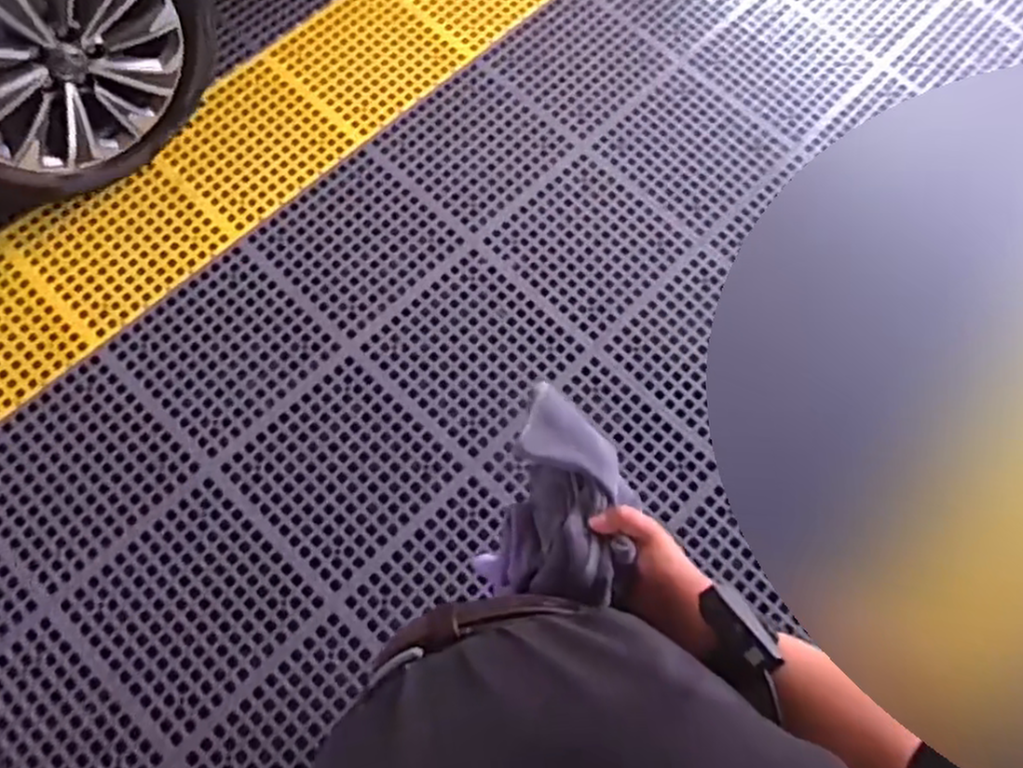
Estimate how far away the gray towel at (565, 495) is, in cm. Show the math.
Edges: (567, 397), (497, 596)
Actual size ≈ 18.7 cm
Apparent size = √((567 − 497)² + (596 − 397)²) = 211 px
Focal length ≈ 720 px
Distance = focal length × actual size ÷ apparent size = 720 × 18.7 ÷ 211 = 63.8 cm
